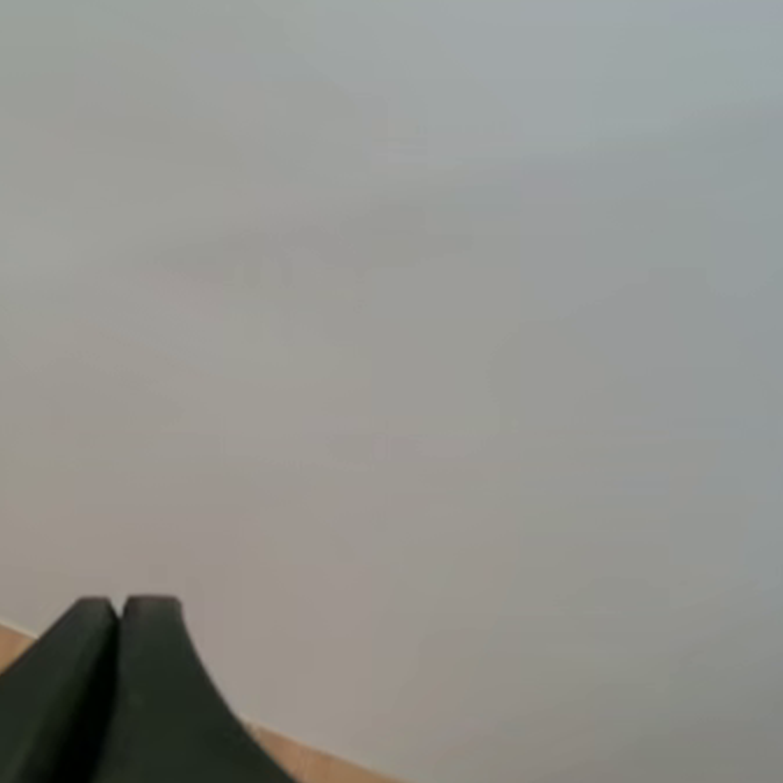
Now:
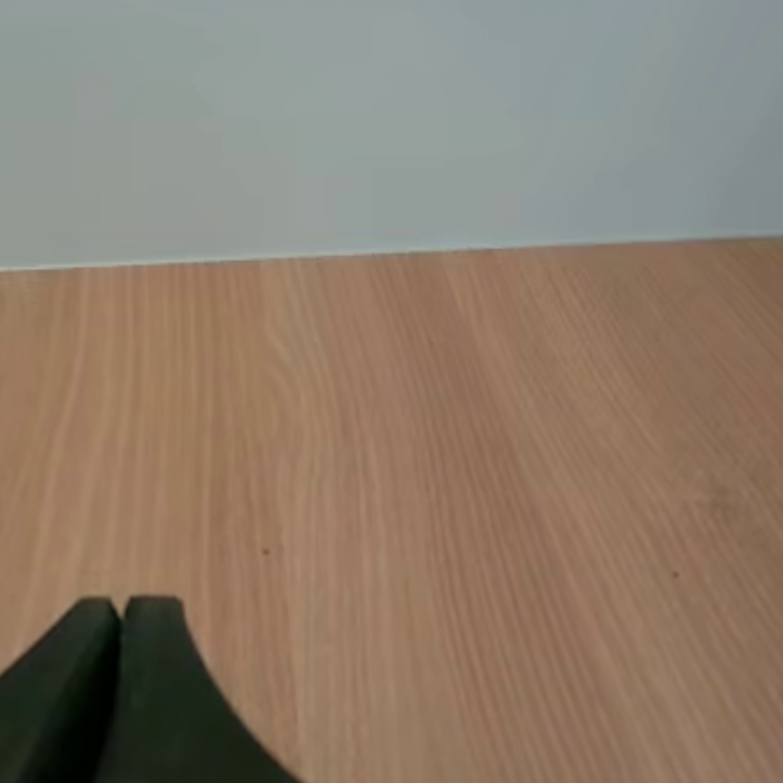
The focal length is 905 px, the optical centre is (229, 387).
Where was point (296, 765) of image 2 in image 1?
out of view
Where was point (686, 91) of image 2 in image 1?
[509, 738]
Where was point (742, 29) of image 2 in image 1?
[561, 726]
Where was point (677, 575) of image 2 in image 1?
out of view
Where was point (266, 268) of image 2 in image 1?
hidden
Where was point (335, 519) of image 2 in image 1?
out of view
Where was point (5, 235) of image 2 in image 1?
out of view
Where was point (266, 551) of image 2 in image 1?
out of view
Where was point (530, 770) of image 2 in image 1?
out of view
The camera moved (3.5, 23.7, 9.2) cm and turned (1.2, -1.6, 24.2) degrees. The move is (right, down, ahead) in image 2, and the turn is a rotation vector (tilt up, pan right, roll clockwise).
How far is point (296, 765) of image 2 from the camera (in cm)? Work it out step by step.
In image 1: out of view, so can't triangulate
Depth by eye: about 22.5 cm
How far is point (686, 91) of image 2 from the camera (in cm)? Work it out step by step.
In image 1: (509, 738)
Lens distortion: small
Without the rotation = (509, 738) rotated by (-1.2, 1.6, -24.2) degrees = (664, 609)
Disparity in y = 609 - 91 = 518 px
Pixels from centre = 609 - 387 = 222 px
Depth = (focal length * move down - pixels from centre * move ahead) / disparity = (905 * 23.7 - 222 * 9.2) / 518 = (21448.5 - 2042.4) / 518 = 19406.1 / 518 = 37.5 cm
